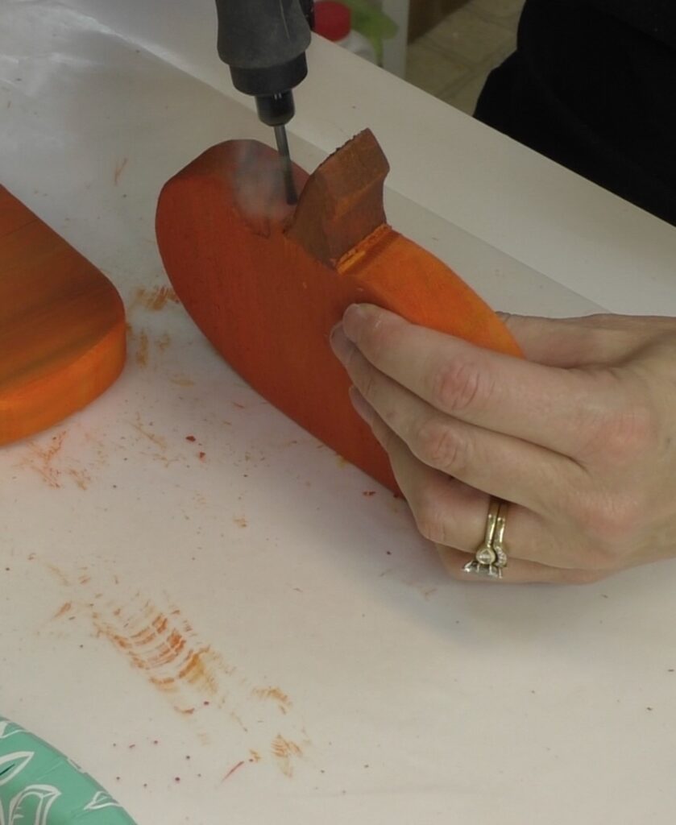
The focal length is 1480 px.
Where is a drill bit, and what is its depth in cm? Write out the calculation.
Location: (285, 164)
Opposite edges: (279, 126), (292, 203)
Apparent span = sqrt((292 - 279)**2 + (203 - 126)**2) = 78 px
Real span ~ 2.2 cm
Distance = focal length * real span / apparent span = 1480 * 2.2 / 78 = 41.7 cm
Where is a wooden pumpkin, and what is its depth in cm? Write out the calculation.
Location: (304, 276)
Opposite edges: (183, 170), (517, 353)
Apparent span = sqrt((517 - 183)**2 + (353 - 170)**2) = 381 px
Real span ~ 11.3 cm
Distance = focal length * real span / apparent span = 1480 * 11.3 / 381 = 43.9 cm
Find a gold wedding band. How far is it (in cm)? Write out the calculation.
Location: (491, 544)
Opposite edges: (484, 575), (501, 499)
Apparent span = sqrt((501 - 484)**2 + (575 - 499)**2) = 78 px
Real span ~ 2.2 cm
Distance = focal length * real span / apparent span = 1480 * 2.2 / 78 = 41.7 cm
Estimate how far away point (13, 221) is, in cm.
50.2
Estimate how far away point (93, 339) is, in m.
0.468
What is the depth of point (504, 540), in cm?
41.0
